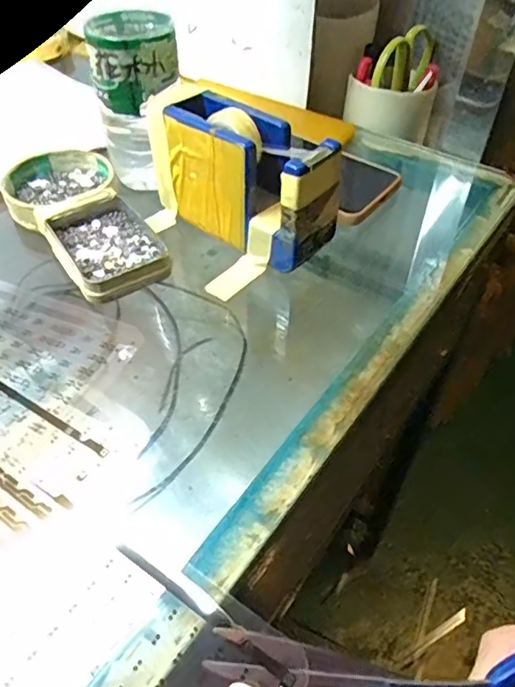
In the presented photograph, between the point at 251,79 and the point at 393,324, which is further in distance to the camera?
the point at 251,79

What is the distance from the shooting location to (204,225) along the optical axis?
15.03 inches

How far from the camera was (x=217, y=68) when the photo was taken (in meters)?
0.538

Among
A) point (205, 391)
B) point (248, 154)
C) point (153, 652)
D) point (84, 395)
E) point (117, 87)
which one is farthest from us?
point (205, 391)

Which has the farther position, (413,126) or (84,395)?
(413,126)

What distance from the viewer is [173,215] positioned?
0.397 meters

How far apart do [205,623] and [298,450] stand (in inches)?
3.69

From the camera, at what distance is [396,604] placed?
2.926 ft

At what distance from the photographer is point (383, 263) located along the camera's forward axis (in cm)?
61.0

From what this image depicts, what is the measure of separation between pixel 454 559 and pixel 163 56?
910 mm

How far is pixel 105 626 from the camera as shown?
0.695 ft

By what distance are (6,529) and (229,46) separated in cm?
47.0

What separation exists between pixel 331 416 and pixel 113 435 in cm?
11.3

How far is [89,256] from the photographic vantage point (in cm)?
36.5

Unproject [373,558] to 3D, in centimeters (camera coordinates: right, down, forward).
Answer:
(19.7, 36.6, 91.6)

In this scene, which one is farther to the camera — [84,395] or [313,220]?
[313,220]

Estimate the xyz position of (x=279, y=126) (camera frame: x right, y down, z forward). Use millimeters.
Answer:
(14, -135, 338)

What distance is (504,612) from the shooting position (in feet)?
2.959

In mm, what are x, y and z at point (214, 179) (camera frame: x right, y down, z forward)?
(-28, -106, 349)

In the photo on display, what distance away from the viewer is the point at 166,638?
0.214m

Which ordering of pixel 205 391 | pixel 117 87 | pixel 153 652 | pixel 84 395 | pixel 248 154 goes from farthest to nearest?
pixel 205 391 > pixel 117 87 > pixel 248 154 > pixel 84 395 > pixel 153 652

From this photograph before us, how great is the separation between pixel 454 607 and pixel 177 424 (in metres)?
0.700

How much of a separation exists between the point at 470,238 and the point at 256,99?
0.860ft
